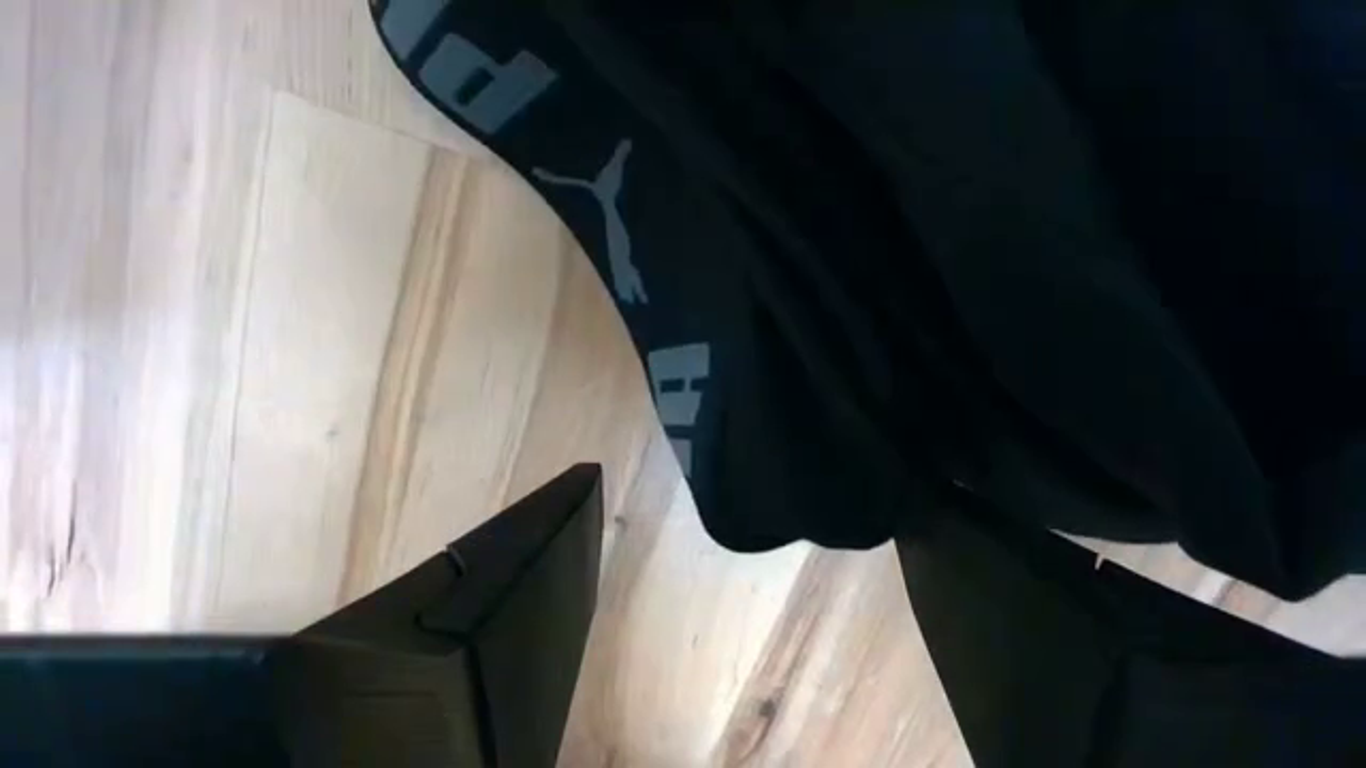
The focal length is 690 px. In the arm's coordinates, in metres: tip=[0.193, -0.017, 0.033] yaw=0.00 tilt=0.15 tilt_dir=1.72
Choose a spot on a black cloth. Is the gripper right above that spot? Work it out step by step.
Black cloth: at (978, 220)
Where the gripper would land: (746, 479)
Error right in the image ≈ 0.035 m
Error up in the image ≈ 0.045 m
Image right, in the arm's axes = (cos(yaw), sin(yaw)) = (cos(0.00), sin(0.00)) = (1.000, 0.000)
Image up, in the arm's axes = (-sin(yaw), cos(yaw)) = (0.000, 1.000)
Move = error right * image right + error up * image up = 0.035 * (1.000, 0.000) + 0.045 * (0.000, 1.000) = (0.035, 0.045) m
New position = tip + move = (0.193, -0.017) + (0.035, 0.045) = (0.228, 0.028) m
Length of the move = sqrt(0.035^2 + 0.045^2) = 0.057 m
Lined up (within 0.02 m)? 0.057 >= 0.02, so no
